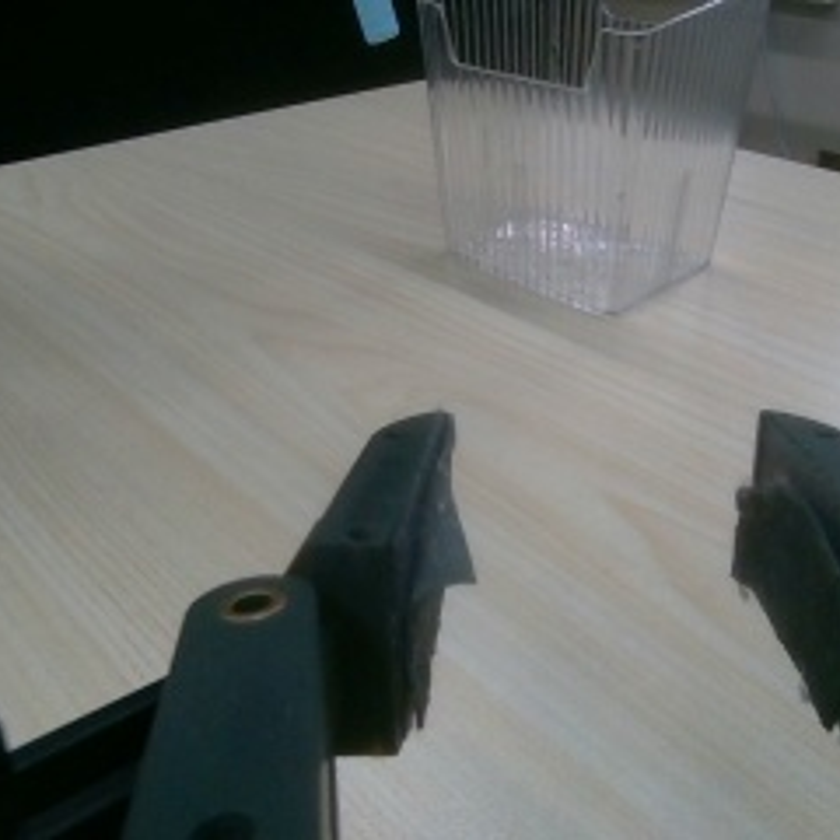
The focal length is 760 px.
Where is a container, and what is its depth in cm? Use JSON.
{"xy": [582, 89], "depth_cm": 26.0}
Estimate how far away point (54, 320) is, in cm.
29.6
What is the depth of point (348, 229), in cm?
37.3
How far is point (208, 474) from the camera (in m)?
0.224
